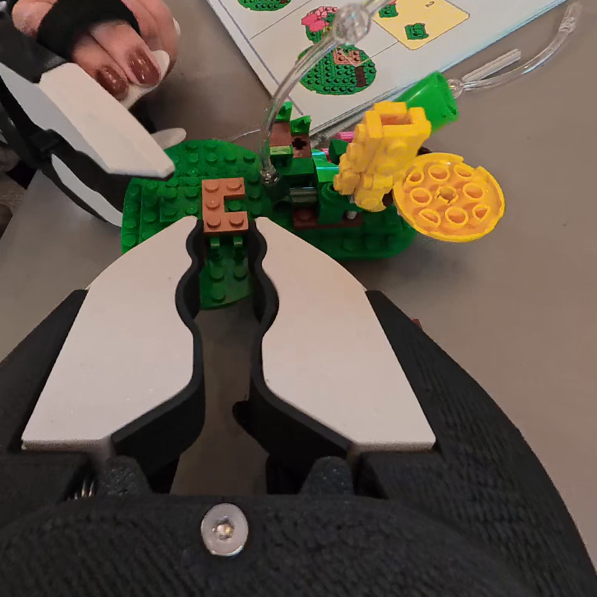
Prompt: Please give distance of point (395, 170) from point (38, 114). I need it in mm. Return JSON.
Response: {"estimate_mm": 137}

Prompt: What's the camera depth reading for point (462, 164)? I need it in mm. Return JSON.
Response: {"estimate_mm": 120}

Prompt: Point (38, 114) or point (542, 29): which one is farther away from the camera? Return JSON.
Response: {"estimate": "point (542, 29)"}

